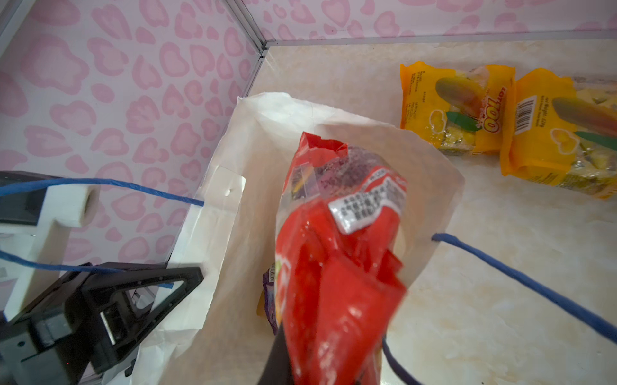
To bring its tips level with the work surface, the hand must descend 31.8 centimeters.
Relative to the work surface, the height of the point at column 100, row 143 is 21.1 centimeters.
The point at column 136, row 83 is 20.6 centimeters above the work surface.
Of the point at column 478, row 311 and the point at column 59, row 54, the point at column 59, row 54 is higher.
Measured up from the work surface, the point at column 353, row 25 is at 1.6 centimeters.
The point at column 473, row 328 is 0.0 centimeters above the work surface.
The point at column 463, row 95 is 7.3 centimeters above the work surface.
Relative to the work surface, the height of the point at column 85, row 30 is 30.6 centimeters.
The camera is 41.5 centimeters above the work surface.
